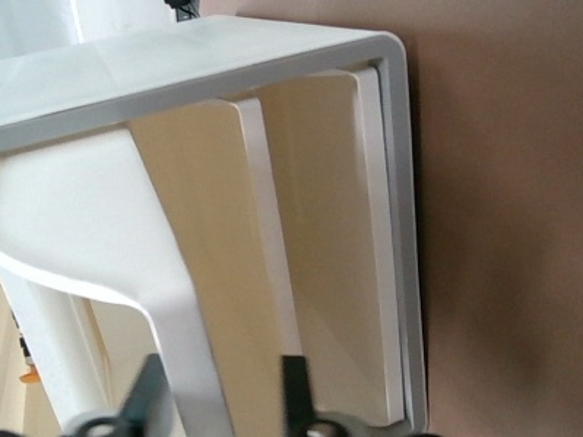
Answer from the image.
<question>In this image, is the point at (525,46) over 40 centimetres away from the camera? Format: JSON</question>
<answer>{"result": false}</answer>
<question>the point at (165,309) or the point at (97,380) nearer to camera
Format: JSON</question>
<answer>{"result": "point at (165,309)"}</answer>
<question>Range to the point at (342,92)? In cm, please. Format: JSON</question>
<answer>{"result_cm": 32.0}</answer>
